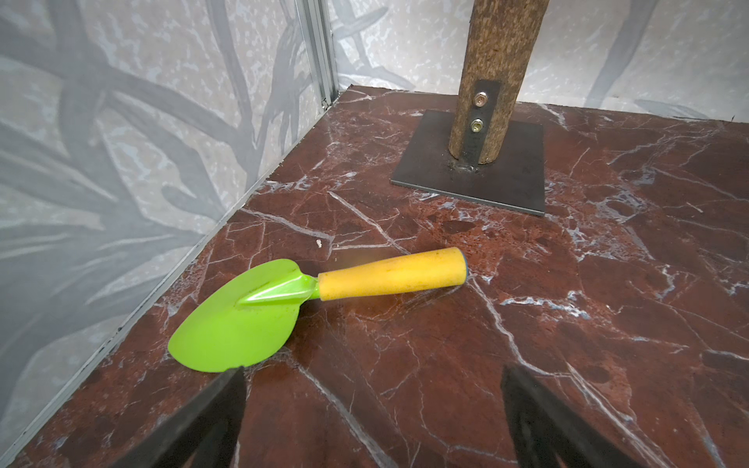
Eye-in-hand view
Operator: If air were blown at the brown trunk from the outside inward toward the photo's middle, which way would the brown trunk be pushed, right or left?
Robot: left
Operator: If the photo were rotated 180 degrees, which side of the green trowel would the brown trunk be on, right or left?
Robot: left
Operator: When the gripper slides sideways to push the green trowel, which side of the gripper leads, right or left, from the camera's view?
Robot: left
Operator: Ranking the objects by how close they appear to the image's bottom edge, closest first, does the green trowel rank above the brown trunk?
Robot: yes
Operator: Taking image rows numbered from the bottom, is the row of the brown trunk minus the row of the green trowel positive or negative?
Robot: positive
